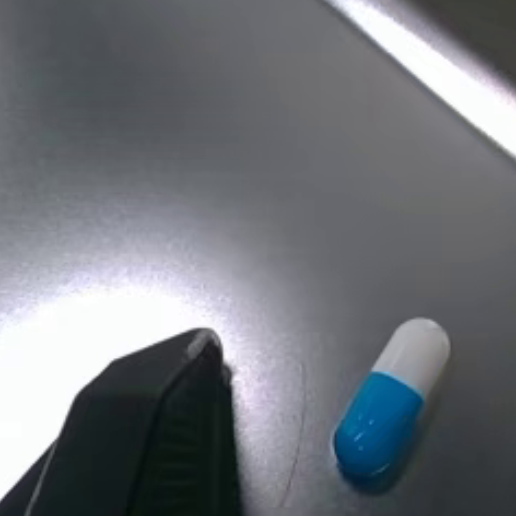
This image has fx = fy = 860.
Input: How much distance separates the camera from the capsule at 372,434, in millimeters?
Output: About 98 millimeters.
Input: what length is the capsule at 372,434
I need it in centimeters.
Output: About 2.2 centimeters.
